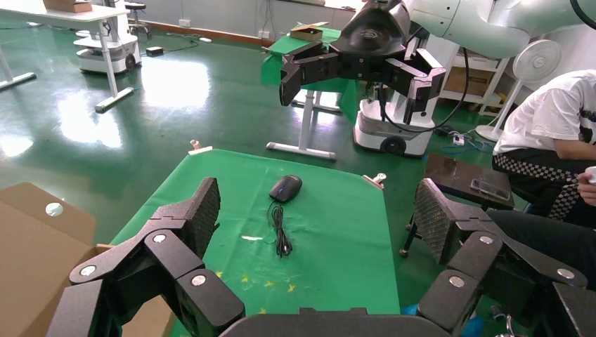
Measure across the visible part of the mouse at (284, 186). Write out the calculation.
Real size ≈ 5.7 cm
Edge pixels: (278, 180), (294, 196)
Size in the image = √((294 − 278)² + (196 − 180)²) = 23 px
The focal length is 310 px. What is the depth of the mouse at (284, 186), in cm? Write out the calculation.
Depth = focal length × real size / size in the image = 310 × 5.7 / 23 = 76.8 cm
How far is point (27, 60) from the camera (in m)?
3.057
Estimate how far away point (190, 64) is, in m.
3.430
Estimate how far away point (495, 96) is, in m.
3.012
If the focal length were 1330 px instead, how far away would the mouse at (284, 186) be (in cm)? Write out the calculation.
Depth = focal length × real size / size in the image = 1330 × 5.7 / 23 = 329.6 cm
